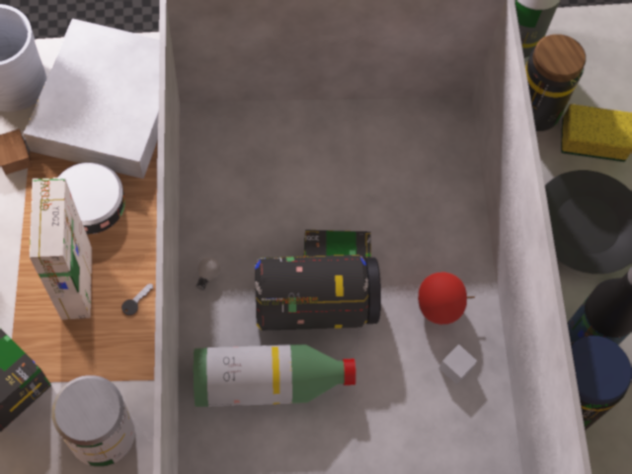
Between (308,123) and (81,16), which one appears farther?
(81,16)

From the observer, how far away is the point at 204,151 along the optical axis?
4.274ft

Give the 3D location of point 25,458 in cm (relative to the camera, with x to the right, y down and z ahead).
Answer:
(-32.4, 24.7, 113.2)

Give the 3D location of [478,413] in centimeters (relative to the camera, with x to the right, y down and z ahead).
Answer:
(18.8, 20.4, 117.7)

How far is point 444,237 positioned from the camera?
1.269 meters

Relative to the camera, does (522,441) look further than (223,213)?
No

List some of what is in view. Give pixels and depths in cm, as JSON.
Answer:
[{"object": "block", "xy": [457, 364], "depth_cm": 117.0}, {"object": "jar", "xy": [317, 292], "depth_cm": 114.2}]

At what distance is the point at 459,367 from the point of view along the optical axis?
46.02 inches

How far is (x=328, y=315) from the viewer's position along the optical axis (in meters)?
1.150

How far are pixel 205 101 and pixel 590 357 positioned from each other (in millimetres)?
592

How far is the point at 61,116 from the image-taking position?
4.152 feet

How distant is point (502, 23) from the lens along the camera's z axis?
1.188m

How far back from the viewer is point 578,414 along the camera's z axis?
0.958m

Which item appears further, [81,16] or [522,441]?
[81,16]

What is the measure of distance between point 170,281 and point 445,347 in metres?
0.342

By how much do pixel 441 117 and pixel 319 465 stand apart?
1.603 feet

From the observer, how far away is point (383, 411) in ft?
3.846

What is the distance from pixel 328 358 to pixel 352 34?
15.25 inches
